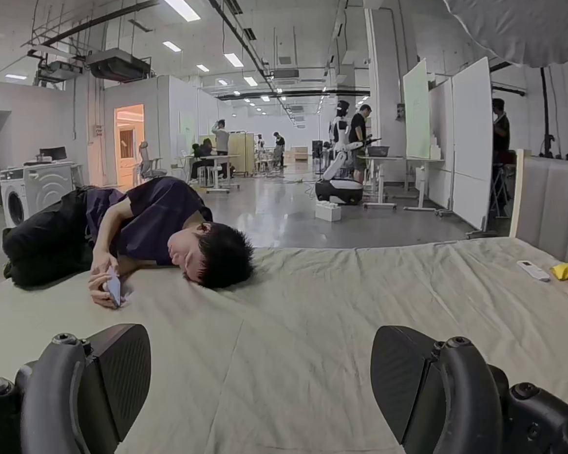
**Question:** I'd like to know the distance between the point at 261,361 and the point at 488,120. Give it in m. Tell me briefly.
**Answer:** The distance is about 2.87 m.

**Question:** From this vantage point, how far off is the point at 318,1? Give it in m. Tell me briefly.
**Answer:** 5.11 m, roughly.

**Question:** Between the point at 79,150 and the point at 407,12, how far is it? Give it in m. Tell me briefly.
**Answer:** The distance is about 8.73 m.

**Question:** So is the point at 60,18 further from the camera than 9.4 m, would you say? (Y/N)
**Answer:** N

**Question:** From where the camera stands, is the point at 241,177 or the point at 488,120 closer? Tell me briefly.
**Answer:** The closer one is the point at 488,120.

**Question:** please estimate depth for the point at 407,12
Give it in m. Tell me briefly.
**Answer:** The camera is 4.58 m from the point at 407,12.

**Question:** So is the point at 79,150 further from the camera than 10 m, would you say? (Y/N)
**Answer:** N

